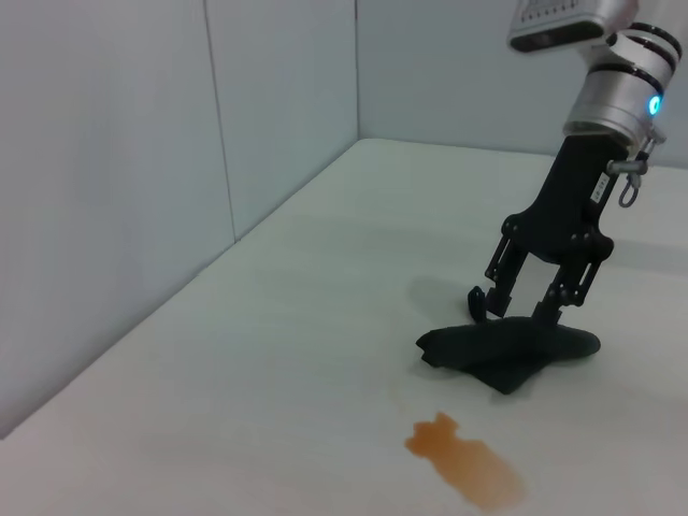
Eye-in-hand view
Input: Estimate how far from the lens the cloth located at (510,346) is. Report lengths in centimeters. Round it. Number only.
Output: 54
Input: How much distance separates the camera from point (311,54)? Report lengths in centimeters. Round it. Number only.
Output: 86
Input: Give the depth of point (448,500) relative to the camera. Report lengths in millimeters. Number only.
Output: 444
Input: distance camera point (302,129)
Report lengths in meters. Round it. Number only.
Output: 0.88
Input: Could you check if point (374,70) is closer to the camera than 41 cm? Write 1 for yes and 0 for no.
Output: 0
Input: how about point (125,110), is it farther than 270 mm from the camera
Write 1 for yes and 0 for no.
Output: 1
